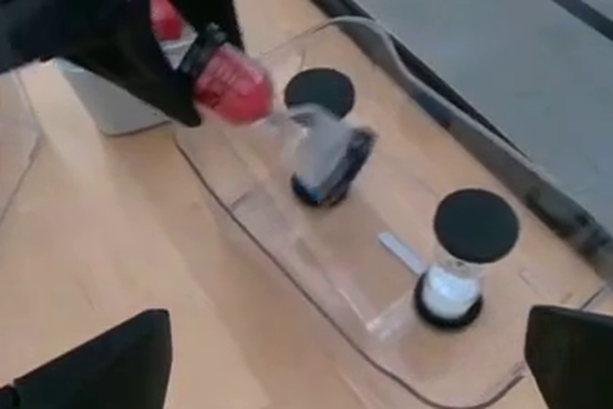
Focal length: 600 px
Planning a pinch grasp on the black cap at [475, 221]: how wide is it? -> ~0.045 metres.
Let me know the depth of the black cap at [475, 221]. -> ~0.328 metres.
